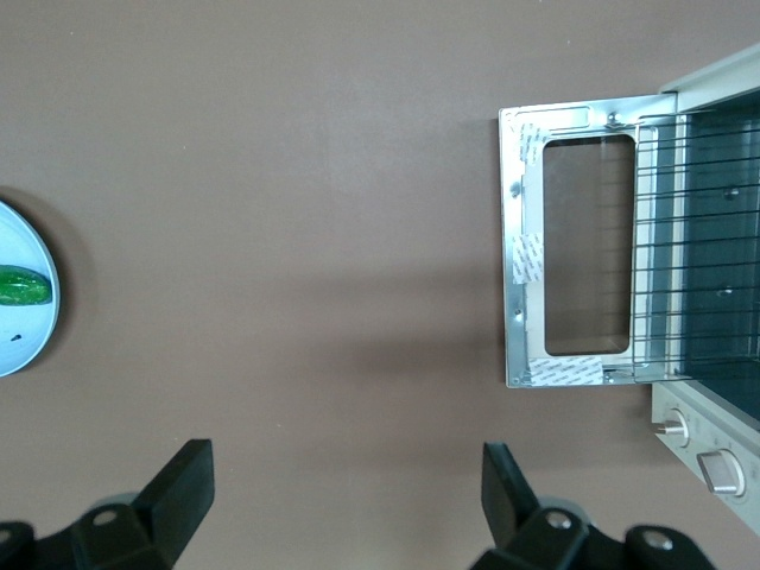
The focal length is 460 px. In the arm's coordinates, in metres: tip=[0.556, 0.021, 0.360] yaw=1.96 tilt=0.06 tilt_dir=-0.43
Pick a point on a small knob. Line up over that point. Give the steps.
Small knob: pixel (721, 469)
Going straight down, the gripper lands at: (393, 277)
Error right in the image ≈ 0.273 m
Error up in the image ≈ -0.139 m
Image right, in the arm's axes = (cos(yaw), sin(yaw)) = (cos(1.96), sin(1.96)) = (-0.379, 0.925)
Image up, in the arm's axes = (-sin(yaw), cos(yaw)) = (-0.925, -0.379)
Move = error right × image right + error up × image up = 0.273 × (-0.379, 0.925) + (-0.139) × (-0.925, -0.379) = (0.025, 0.305) m
New position = tip + move = (0.556, 0.021) + (0.025, 0.305) = (0.581, 0.326) m
Distance to move = √(0.025² + 0.305²) = 0.306 m
Lined up before the move (within 0.02 m)? 0.306 ≥ 0.02, so no
